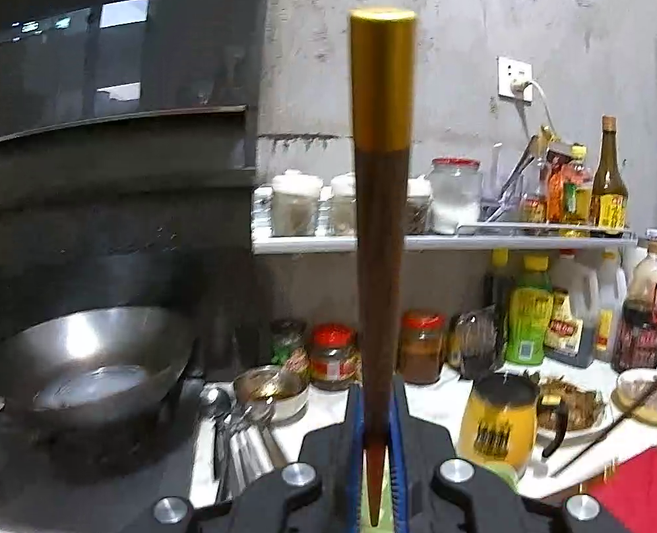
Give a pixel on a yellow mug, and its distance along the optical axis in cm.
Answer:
(496,426), 41.9 cm

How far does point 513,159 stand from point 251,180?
1.518 feet

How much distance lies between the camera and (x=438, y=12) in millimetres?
683

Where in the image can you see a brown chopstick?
(379, 261)

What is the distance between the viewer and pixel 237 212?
27.32 inches

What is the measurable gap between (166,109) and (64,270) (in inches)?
13.72

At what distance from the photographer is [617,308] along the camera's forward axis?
742mm

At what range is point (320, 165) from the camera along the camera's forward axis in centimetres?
71.4

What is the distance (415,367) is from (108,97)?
2.408ft

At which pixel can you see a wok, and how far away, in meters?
[87,373], 0.588 meters

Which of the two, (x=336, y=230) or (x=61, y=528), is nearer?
(x=61, y=528)

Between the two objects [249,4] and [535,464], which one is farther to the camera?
[249,4]

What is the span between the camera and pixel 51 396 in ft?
1.69

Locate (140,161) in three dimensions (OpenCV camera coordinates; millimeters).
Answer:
(-320, -181, 623)

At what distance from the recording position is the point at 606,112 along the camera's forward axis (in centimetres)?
78.8

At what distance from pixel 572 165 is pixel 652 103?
0.49 meters

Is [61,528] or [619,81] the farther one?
[619,81]

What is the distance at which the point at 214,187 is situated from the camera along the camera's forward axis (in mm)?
676

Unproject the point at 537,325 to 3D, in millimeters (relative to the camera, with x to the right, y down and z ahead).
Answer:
(441, 121, 772)

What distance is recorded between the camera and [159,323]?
0.63 m
